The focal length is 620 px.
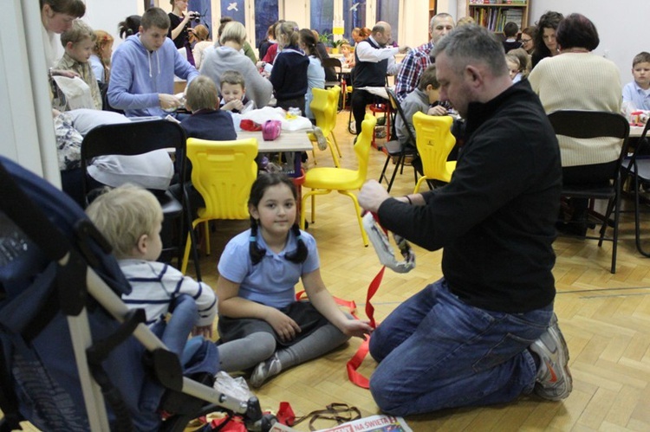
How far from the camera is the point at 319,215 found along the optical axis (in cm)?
439

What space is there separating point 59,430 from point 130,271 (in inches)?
15.2

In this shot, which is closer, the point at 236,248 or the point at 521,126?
the point at 521,126

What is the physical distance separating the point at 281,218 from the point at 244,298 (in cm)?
36

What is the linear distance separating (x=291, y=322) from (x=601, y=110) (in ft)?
7.28

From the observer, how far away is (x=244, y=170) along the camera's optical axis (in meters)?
3.03

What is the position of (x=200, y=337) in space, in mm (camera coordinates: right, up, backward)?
(-325, -317, -1620)

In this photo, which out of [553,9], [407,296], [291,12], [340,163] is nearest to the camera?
[407,296]

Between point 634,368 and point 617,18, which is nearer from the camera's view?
point 634,368

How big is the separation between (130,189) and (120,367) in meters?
0.46

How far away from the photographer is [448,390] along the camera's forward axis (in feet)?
6.79

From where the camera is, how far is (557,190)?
1.93 metres

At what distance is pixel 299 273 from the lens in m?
2.47

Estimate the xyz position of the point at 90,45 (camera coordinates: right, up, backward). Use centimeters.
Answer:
(-140, 102, -370)

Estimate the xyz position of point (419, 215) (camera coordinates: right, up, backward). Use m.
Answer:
(0.29, 0.00, -1.89)

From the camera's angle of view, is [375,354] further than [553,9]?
No

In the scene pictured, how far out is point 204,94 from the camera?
3.30m

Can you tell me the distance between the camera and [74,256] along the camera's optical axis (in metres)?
1.06

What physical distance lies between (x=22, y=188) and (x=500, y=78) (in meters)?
1.41

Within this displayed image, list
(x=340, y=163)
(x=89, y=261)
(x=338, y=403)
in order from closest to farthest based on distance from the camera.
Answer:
1. (x=89, y=261)
2. (x=338, y=403)
3. (x=340, y=163)

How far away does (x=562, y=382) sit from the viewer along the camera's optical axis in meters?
2.12

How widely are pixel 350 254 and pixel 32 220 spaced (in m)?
2.72

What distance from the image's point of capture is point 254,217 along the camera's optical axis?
2.43 m
